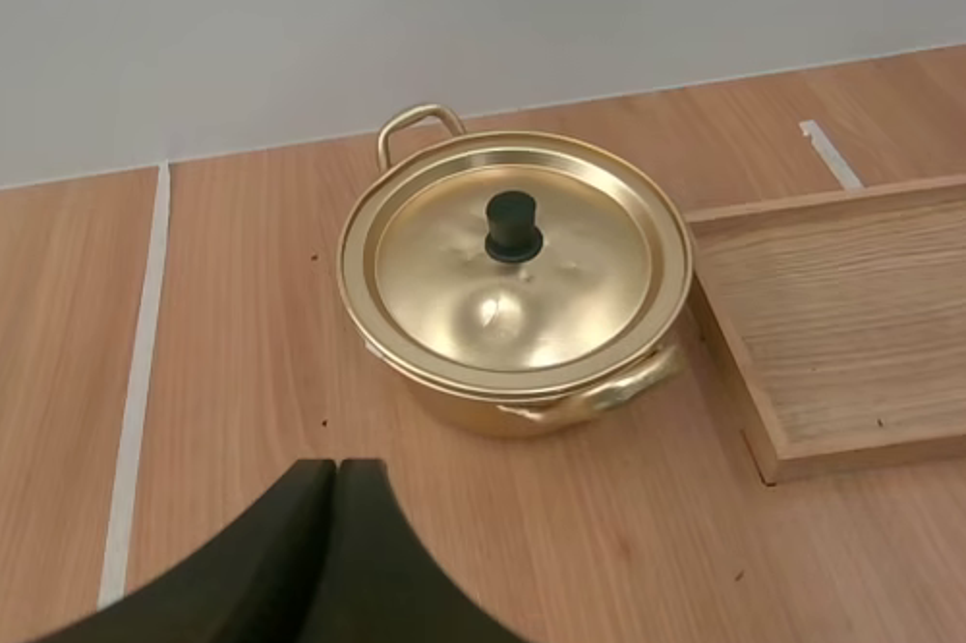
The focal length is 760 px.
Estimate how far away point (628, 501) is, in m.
0.356
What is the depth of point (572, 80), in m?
0.535
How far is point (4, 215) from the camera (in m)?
0.528
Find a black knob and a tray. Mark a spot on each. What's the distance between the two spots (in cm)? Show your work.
Black knob: pixel (514, 238), depth ≈ 34.8 cm
Tray: pixel (858, 313), depth ≈ 40.0 cm
Offset in the image plane ≈ 19.5 cm
Depth offset = 40.0 - 34.8 = 5.2 cm
Straight-line distance = √(offset in the image plane² + depth offset²) = √(19.5² + 5.2²) = 20.2 cm
